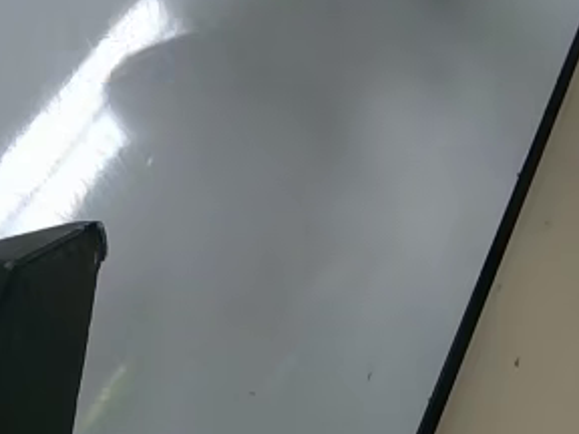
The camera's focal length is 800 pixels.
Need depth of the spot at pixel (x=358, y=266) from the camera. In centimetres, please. 22
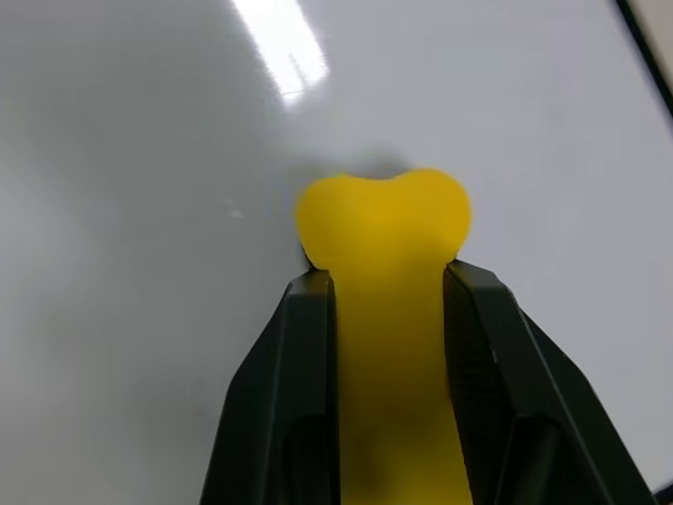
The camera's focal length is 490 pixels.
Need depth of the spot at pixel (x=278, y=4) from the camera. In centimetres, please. 11
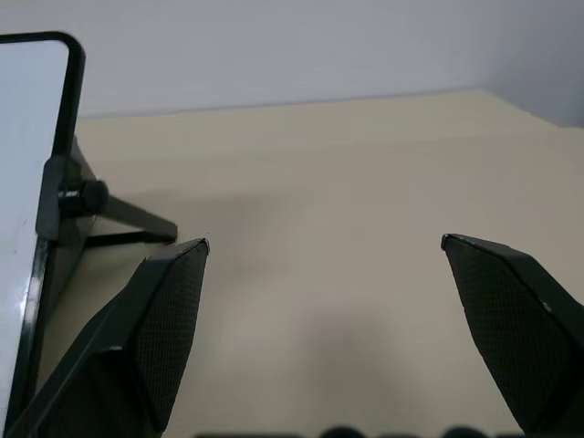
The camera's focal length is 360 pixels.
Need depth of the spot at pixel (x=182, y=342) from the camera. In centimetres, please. 8
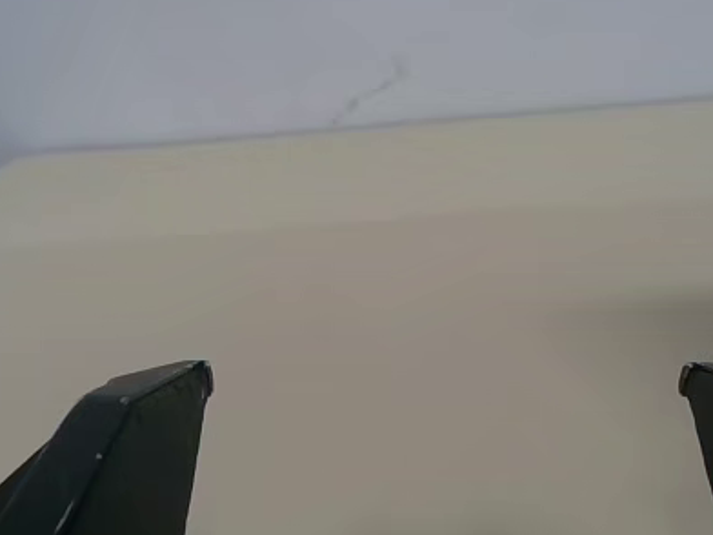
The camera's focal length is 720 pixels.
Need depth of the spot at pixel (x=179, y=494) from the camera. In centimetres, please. 9
